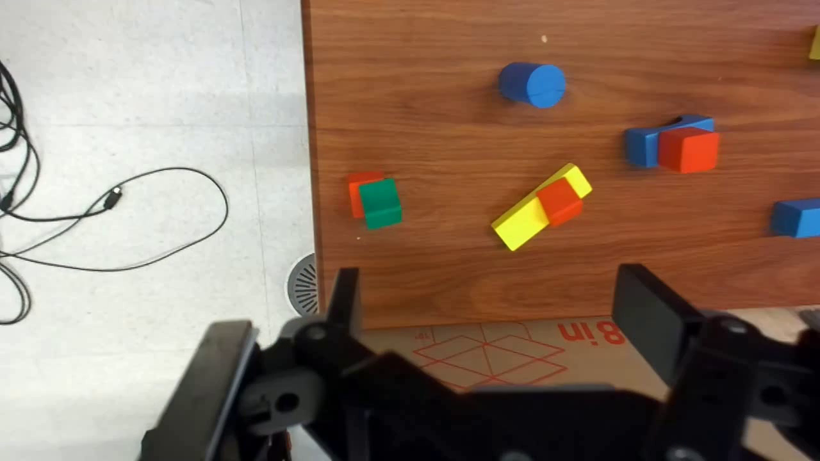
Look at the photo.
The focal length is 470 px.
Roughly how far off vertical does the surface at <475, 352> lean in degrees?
18
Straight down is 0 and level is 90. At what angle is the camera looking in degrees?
23
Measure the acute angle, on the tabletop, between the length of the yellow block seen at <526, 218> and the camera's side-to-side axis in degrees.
40
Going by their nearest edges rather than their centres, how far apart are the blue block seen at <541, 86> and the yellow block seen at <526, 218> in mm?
76
